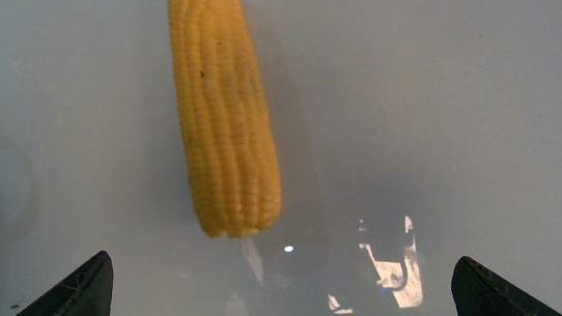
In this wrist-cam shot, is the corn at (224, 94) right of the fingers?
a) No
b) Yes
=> a
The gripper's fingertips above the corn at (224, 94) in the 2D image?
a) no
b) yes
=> a
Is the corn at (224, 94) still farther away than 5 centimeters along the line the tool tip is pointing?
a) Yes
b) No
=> a
